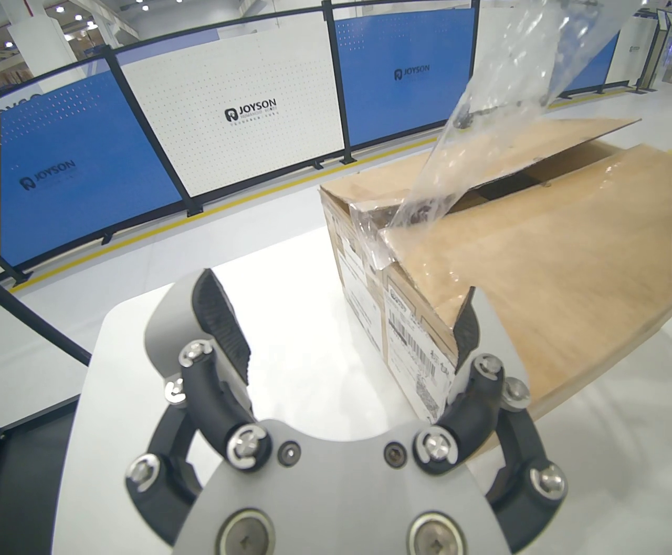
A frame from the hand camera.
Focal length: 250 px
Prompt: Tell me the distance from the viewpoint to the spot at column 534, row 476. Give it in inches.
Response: 2.2 in from the camera.

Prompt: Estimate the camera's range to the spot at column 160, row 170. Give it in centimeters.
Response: Approximately 183.0 cm.

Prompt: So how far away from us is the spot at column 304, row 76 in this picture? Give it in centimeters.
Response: Maybe 187.1 cm.

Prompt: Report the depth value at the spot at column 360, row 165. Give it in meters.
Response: Its depth is about 2.302 m.

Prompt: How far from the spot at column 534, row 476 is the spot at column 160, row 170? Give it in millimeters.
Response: Around 2433 mm.

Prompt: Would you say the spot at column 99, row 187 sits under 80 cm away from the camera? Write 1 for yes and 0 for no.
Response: 0

